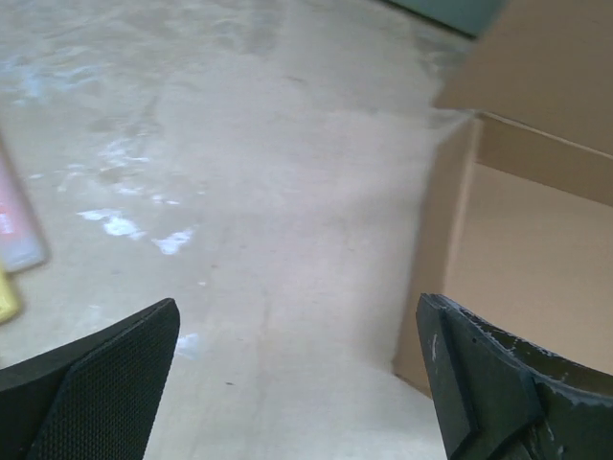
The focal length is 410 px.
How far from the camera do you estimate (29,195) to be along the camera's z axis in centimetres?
27.0

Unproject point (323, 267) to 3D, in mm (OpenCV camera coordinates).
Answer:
(13, 28, 304)

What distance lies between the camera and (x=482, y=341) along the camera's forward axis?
0.096 metres

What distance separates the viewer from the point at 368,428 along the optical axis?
28.4 centimetres

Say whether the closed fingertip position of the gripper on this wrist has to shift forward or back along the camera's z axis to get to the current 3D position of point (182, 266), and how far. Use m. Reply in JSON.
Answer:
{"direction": "forward", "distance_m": 0.133}

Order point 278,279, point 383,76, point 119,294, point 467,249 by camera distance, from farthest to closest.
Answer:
point 383,76
point 467,249
point 278,279
point 119,294

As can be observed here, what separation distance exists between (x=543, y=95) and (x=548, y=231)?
0.464ft

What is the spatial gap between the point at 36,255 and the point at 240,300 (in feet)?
0.415

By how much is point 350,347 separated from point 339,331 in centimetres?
1.4

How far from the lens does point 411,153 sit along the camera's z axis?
0.346 metres

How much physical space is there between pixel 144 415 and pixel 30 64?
28.0 cm

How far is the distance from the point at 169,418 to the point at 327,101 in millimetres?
258

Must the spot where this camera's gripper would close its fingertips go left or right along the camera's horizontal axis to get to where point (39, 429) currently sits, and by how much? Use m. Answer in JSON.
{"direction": "left", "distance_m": 0.046}

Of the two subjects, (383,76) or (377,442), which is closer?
(377,442)

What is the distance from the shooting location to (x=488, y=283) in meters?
0.325

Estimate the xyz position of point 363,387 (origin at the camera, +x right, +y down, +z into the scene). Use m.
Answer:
(0.041, 0.112, 0.290)

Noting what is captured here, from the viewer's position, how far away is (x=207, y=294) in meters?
0.280

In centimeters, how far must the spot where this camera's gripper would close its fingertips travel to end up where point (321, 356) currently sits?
15.4

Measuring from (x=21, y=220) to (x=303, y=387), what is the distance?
0.205m

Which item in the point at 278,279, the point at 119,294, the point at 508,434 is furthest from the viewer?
the point at 278,279

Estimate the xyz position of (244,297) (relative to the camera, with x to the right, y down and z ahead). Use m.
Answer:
(-0.042, 0.047, 0.286)

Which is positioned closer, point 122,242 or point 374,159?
point 122,242

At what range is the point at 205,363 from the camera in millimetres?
270

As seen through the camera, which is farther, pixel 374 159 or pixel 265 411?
pixel 374 159

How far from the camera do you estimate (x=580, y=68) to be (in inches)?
8.63

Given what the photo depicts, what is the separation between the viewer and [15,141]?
27.5cm

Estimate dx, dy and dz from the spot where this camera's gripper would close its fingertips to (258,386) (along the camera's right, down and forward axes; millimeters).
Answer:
(-31, 78, 126)
